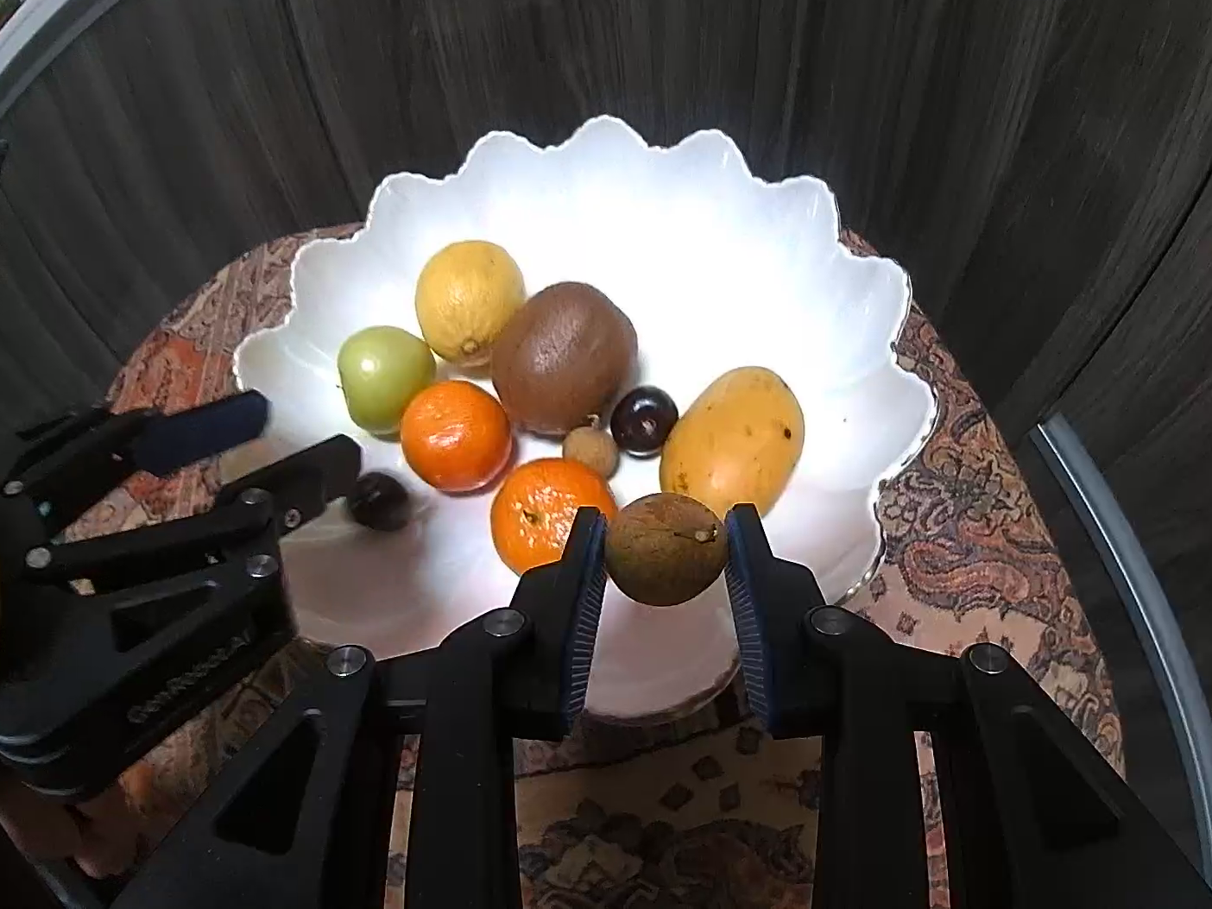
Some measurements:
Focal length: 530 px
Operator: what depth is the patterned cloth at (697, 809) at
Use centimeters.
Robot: 14.3 centimetres.
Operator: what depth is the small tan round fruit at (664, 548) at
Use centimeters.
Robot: 10.5 centimetres.
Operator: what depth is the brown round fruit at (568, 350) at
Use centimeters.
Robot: 20.0 centimetres.
